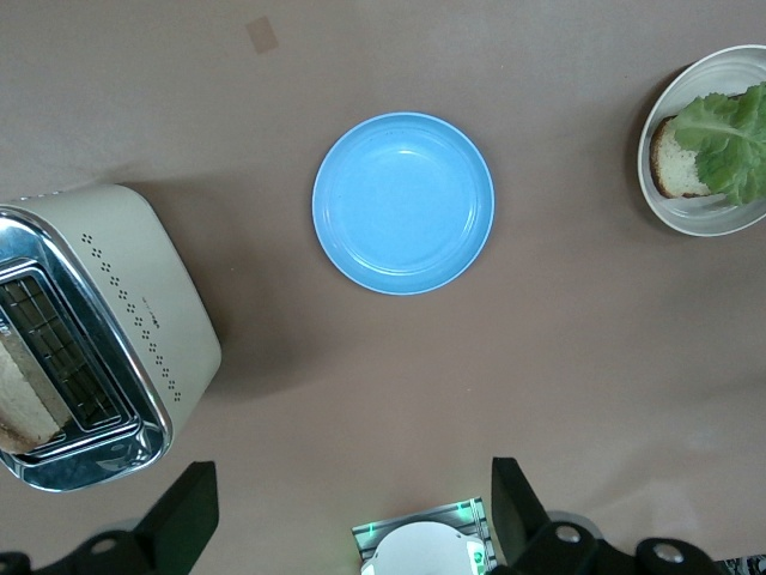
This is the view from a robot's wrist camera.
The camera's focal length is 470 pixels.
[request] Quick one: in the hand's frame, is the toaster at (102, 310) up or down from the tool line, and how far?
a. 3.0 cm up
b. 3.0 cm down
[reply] a
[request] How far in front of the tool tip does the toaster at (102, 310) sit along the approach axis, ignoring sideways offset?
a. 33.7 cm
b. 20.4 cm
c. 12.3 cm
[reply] b
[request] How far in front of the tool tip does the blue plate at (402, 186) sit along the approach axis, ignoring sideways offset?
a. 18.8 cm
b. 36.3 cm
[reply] b
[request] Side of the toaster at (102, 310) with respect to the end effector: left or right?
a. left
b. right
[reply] a
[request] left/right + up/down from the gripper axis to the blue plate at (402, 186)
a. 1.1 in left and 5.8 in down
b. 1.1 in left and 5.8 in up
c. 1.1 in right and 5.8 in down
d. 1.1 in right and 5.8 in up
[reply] d
